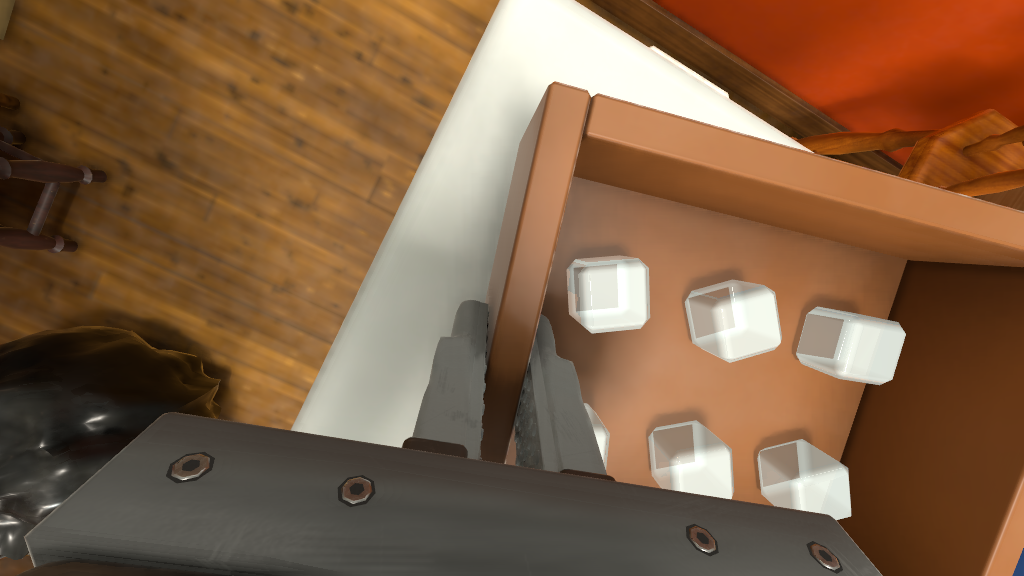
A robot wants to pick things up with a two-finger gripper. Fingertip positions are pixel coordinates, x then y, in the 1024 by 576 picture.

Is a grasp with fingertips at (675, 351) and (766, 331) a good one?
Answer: Yes

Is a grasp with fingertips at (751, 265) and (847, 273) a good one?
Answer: No

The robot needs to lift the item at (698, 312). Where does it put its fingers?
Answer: [[677, 264], [762, 359]]

